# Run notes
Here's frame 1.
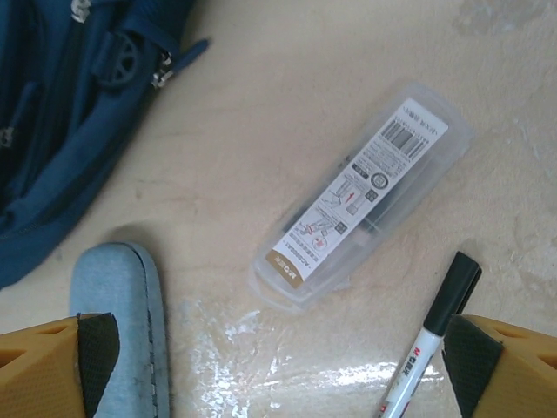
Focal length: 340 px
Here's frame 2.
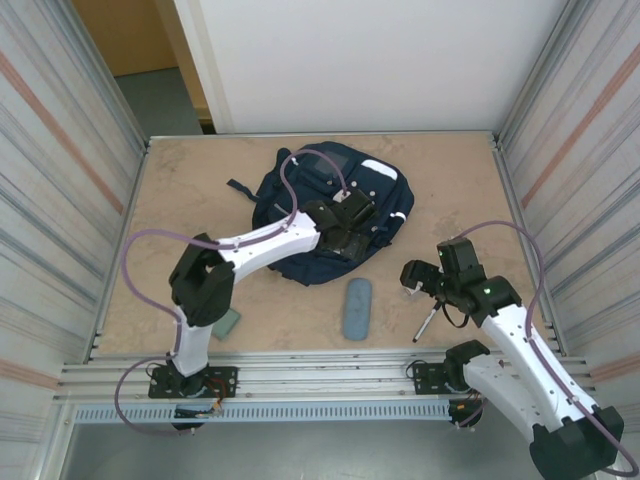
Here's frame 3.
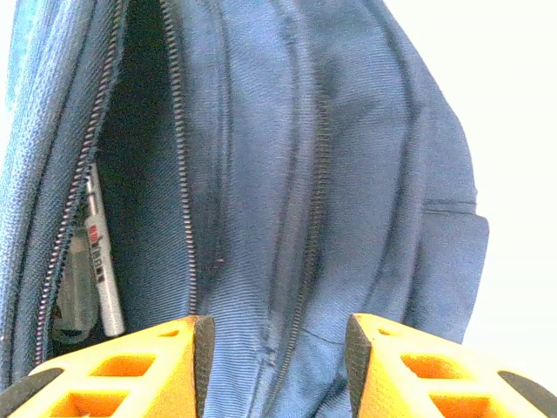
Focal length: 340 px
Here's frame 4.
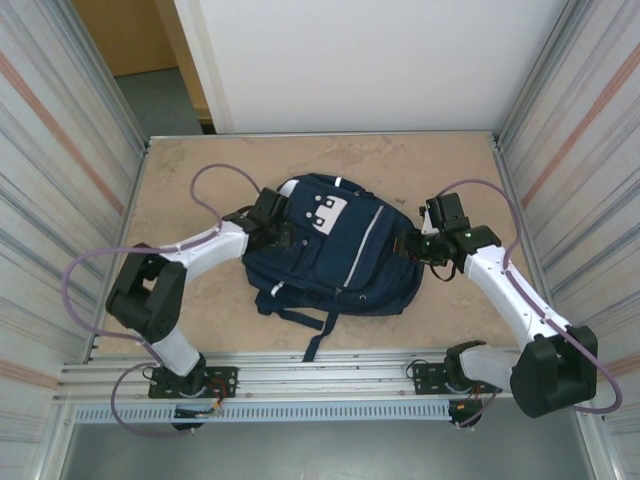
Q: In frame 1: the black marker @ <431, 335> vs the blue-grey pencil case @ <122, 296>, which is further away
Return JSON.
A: {"value": "blue-grey pencil case"}
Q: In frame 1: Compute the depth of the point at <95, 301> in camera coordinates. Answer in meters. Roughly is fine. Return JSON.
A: {"value_m": 0.21}
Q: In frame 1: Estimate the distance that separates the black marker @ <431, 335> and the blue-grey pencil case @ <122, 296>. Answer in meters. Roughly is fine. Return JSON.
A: {"value_m": 0.18}
